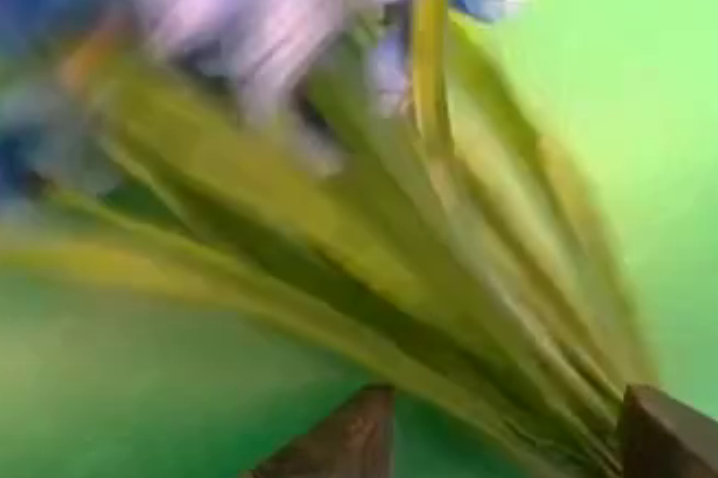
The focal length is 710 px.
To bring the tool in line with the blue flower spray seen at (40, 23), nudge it left.
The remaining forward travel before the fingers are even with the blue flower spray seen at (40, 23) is 11 mm.
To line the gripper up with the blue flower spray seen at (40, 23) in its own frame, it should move 64 mm to the left and 57 mm up.
